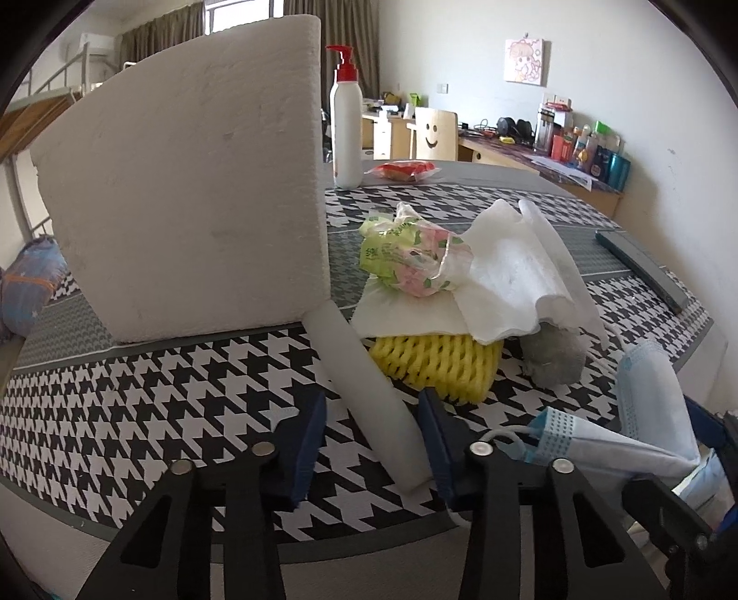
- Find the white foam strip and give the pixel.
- (369, 397)
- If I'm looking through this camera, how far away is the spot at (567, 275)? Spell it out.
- thirteen centimetres
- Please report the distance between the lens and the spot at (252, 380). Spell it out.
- thirteen centimetres
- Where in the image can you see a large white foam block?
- (194, 194)
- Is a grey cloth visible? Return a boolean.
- true
